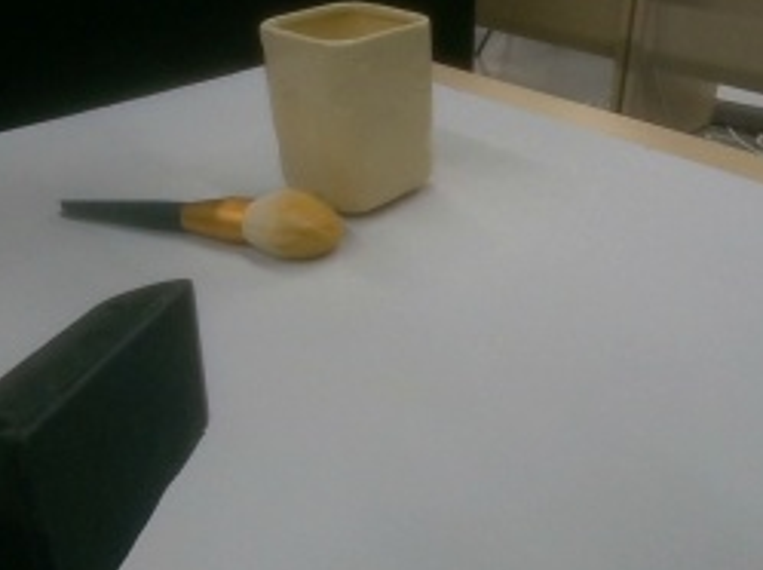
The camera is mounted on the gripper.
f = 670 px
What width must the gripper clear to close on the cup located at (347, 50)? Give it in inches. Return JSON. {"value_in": 3.8}
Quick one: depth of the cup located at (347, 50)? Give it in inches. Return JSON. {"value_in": 14.0}
